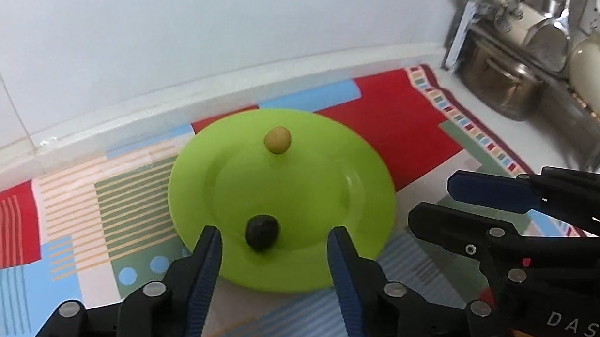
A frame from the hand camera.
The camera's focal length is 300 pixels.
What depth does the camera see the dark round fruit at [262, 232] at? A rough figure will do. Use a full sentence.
The camera sees the dark round fruit at [262, 232] at a depth of 23 centimeters.
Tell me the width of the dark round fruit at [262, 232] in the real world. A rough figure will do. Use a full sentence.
To grasp the dark round fruit at [262, 232], the gripper must open about 3 centimeters.
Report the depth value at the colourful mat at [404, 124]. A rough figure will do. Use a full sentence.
In camera coordinates, the colourful mat at [404, 124] has a depth of 39 centimeters.
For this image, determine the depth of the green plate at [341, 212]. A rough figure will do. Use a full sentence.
The green plate at [341, 212] lies at roughly 28 centimeters from the camera.
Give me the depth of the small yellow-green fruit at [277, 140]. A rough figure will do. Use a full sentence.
The depth of the small yellow-green fruit at [277, 140] is 31 centimeters.
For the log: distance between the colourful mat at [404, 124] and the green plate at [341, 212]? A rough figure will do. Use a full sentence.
The straight-line distance between the colourful mat at [404, 124] and the green plate at [341, 212] is 19 centimeters.
